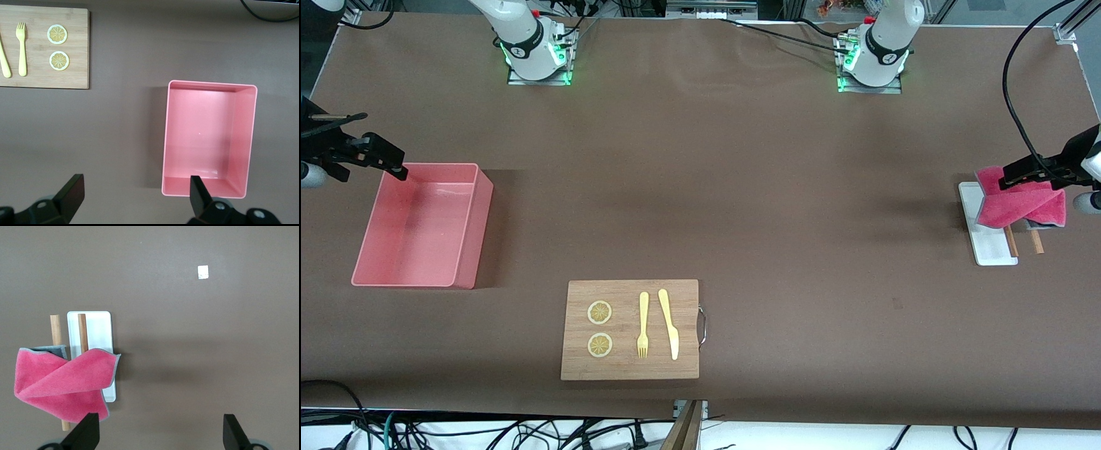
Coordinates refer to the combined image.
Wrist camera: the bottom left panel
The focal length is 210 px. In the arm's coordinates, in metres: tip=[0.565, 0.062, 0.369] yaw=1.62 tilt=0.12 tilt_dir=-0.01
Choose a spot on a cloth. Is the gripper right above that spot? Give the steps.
Cloth: pixel (60, 385)
Where the gripper would land: (172, 331)
Offset right in the image ≈ -0.205 m
Offset up in the image ≈ -0.066 m
Image right, in the arm's axes = (cos(yaw), sin(yaw)) = (cos(1.62), sin(1.62)) = (-0.049, 0.999)
Image up, in the arm's axes = (-sin(yaw), cos(yaw)) = (-0.999, -0.049)
Move = offset right × image right + offset up × image up = -0.205 × (-0.049, 0.999) + (-0.066) × (-0.999, -0.049) = (0.076, -0.202) m
Target = tip + move = (0.565, 0.062) + (0.076, -0.202) = (0.641, -0.140) m
Length of the move = √(0.076² + (-0.202)²) = 0.216 m
Lined up (within 0.02 m)? 0.216 ≥ 0.02, so no
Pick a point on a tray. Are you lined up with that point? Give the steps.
Tray: pixel (97, 327)
Where the gripper would land: (172, 331)
Offset right in the image ≈ -0.186 m
Offset up in the image ≈ 0.015 m
Image right, in the arm's axes = (cos(yaw), sin(yaw)) = (cos(1.62), sin(1.62)) = (-0.049, 0.999)
Image up, in the arm's axes = (-sin(yaw), cos(yaw)) = (-0.999, -0.049)
Move = offset right × image right + offset up × image up = -0.186 × (-0.049, 0.999) + 0.015 × (-0.999, -0.049) = (-0.006, -0.187) m
Target = tip + move = (0.565, 0.062) + (-0.006, -0.187) = (0.559, -0.125) m
Length of the move = √((-0.006)² + (-0.187)²) = 0.187 m
Lined up (within 0.02 m)? 0.187 ≥ 0.02, so no
